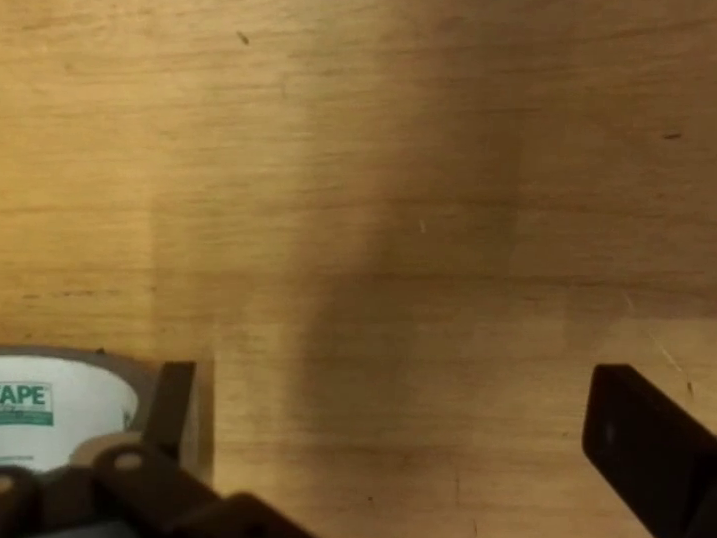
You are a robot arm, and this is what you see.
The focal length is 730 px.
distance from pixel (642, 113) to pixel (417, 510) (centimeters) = 12
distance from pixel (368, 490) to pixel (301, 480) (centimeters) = 2
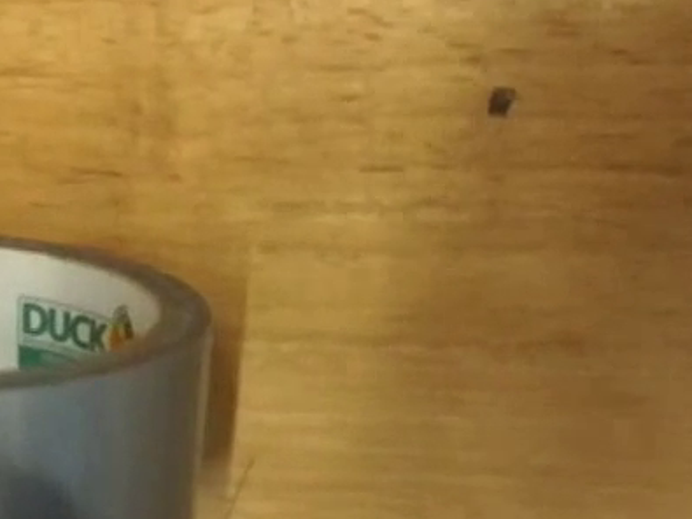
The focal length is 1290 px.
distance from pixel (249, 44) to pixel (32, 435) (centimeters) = 9
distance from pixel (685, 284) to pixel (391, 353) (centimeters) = 5
